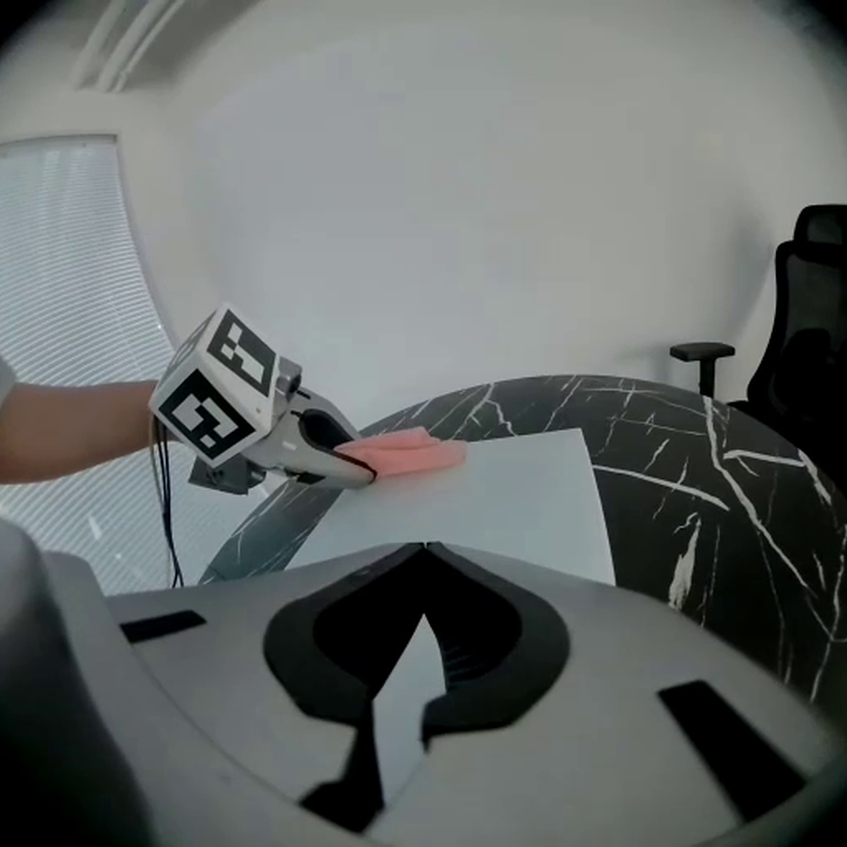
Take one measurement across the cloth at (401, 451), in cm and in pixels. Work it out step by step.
Actual span ≈ 4.3 cm
Opposite edges: (398, 431), (406, 473)
Apparent span = √((406 - 398)² + (473 - 431)²) = 43 px
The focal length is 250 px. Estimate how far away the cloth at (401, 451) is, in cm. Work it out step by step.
Depth = focal length · actual span / apparent span = 250 · 4.3 / 43 = 25.0 cm
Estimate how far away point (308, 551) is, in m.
0.198
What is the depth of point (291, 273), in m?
0.720
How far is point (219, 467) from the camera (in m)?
0.149
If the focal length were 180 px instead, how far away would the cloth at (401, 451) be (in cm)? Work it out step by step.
Depth = focal length · actual span / apparent span = 180 · 4.3 / 43 = 18.0 cm
